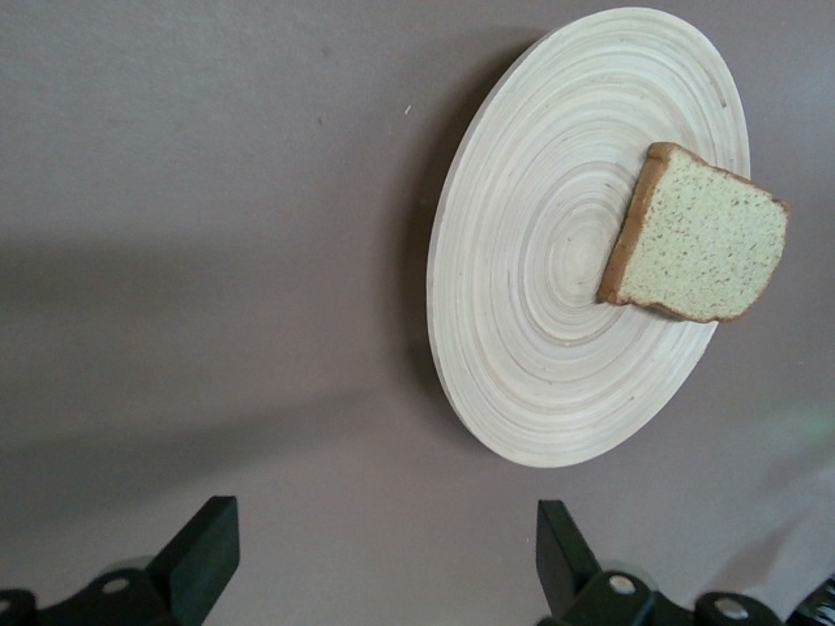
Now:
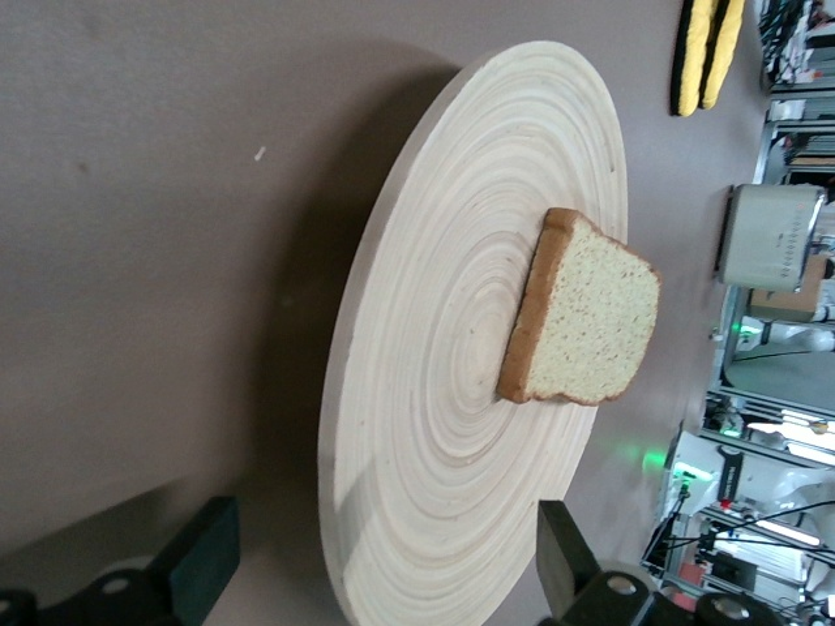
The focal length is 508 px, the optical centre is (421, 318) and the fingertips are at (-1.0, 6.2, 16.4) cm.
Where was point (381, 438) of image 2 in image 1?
[479, 295]
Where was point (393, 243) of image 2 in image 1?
[478, 158]
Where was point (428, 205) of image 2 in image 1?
[513, 136]
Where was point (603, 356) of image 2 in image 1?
[710, 277]
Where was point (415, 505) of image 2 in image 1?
[511, 356]
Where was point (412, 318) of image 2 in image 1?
[508, 217]
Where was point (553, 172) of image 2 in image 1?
[653, 112]
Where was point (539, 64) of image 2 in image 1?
[614, 26]
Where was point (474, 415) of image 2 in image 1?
[573, 308]
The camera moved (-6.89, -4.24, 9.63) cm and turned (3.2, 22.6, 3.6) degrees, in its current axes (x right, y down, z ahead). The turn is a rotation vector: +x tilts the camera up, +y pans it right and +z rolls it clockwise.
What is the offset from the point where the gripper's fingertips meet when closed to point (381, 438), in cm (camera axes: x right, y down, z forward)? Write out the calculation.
Match in image 1: (479, 295)
Lens distortion: small
With the camera's turn undone = (479, 295) rotated by (-3.2, -22.6, -3.6) degrees = (274, 326)
Parallax in y = 326 - 438 = -112 px
Pixels from centre = 326 - 318 = 8 px
Depth = (focal length * move down - pixels from centre * move ahead) / parallax = (508 * (-4.24) - 8 * 9.63) / (-112) = (-2153.92 - 77.04) / (-112) = -2230.96 / (-112) = 19.9 cm
Right of the camera = (x - centre x) * depth / focal length = (381 - 421) * 19.9 / 508 = -1.6 cm
Down from the camera = (y - centre y) * depth / focal length = (438 - 318) * 19.9 / 508 = 4.7 cm
Offset = (right, down, depth) - fingertips = (-1.6, 4.7, 19.9) - (-1.0, 6.2, 16.4) = (-0.6, -1.5, 3.5) cm
Between the fingers? no
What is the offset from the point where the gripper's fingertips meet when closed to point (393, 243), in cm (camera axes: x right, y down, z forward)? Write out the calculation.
Match in image 1: (478, 158)
Lens distortion: small
With the camera's turn undone = (478, 158) rotated by (-3.2, -22.6, -3.6) degrees = (264, 187)
Parallax in x = 264 - 393 = -129 px
Pixels from centre = 264 - 421 = -157 px
Depth = (focal length * move right - pixels from centre * move ahead) / parallax = (508 * (-6.89) - (-157) * 9.63) / (-129) = (-3500.12 - (-1511.91)) / (-129) = -1988.21 / (-129) = 15.4 cm
Right of the camera = (x - centre x) * depth / focal length = (393 - 421) * 15.4 / 508 = -0.8 cm
Down from the camera = (y - centre y) * depth / focal length = (243 - 318) * 15.4 / 508 = -2.3 cm
Offset = (right, down, depth) - fingertips = (-0.8, -2.3, 15.4) - (-1.0, 6.2, 16.4) = (0.2, -8.5, -1.0) cm
Between the fingers? no
